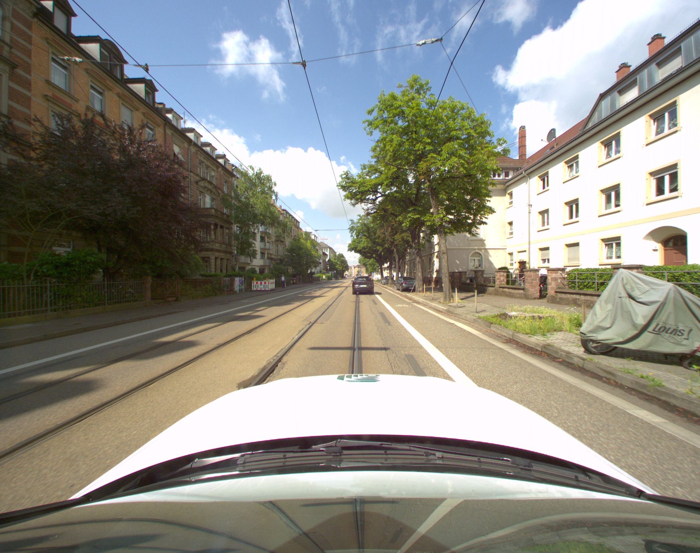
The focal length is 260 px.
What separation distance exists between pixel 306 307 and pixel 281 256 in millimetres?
44601

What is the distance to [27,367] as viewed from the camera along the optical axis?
4627 millimetres

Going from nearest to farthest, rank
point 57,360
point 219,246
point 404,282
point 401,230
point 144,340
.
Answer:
point 57,360 → point 144,340 → point 404,282 → point 219,246 → point 401,230

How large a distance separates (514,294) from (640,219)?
23.9ft

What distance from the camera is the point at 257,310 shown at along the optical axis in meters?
12.2

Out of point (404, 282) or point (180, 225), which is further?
point (404, 282)

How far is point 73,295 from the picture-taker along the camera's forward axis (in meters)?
10.4

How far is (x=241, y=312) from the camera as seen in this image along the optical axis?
11.5 metres

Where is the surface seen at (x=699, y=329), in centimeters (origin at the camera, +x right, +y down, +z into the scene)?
(453, 71, 345)

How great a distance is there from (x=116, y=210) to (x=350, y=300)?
11.9 meters

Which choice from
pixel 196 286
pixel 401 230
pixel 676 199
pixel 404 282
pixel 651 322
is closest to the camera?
pixel 651 322

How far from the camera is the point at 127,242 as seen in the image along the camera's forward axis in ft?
38.3

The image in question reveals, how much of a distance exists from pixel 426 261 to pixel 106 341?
3176cm

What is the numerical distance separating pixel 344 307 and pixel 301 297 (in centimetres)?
732

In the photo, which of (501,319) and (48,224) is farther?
(48,224)

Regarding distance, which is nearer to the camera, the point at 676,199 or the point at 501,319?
the point at 501,319

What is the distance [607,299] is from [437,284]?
990 inches

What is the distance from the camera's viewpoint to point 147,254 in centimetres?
1313

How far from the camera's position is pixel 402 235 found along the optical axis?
29.0 meters

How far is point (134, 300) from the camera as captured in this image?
13186 mm

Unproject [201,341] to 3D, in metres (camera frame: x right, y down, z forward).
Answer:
(-3.76, 1.61, 6.41)

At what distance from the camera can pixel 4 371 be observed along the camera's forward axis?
4.46 meters

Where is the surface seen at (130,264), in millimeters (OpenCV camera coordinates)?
(-10955, -487, 12786)
